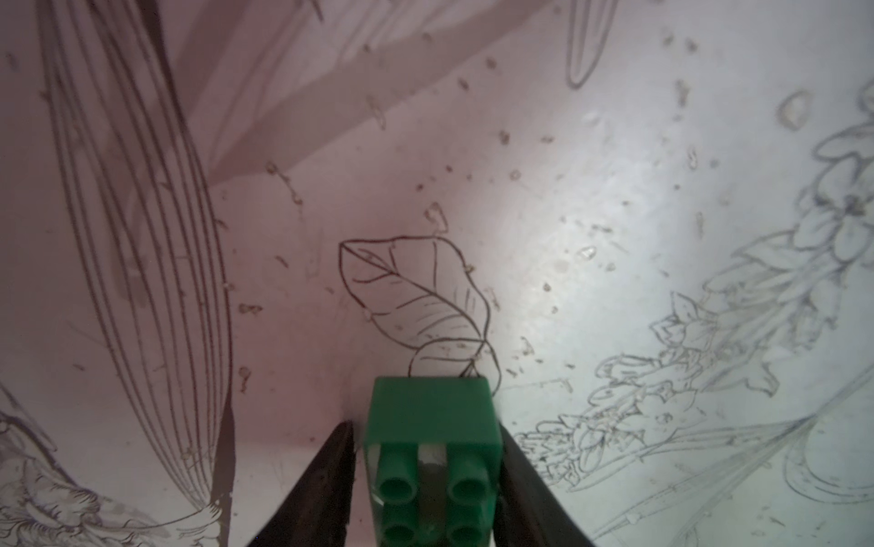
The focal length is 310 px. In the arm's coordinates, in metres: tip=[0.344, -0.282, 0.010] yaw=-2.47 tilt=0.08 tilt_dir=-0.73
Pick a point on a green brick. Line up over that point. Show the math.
Green brick: pixel (433, 411)
Where the gripper would land: (423, 441)
Gap right in the picture ≈ 0.002 m
Gap up in the picture ≈ 0.022 m
Picture right, in the arm's axes = (cos(yaw), sin(yaw)) = (cos(-2.47), sin(-2.47)) = (-0.783, -0.622)
Picture up, in the arm's axes = (-sin(yaw), cos(yaw)) = (0.622, -0.783)
Move = gap right × picture right + gap up × picture up = 0.002 × (-0.783, -0.622) + 0.022 × (0.622, -0.783) = (0.012, -0.018) m
New position = tip + move = (0.344, -0.282) + (0.012, -0.018) = (0.356, -0.300) m
Length of the move = √(0.012² + (-0.018)²) = 0.022 m
Lined up already (within 0.02 m)? 0.022 ≥ 0.02, so no
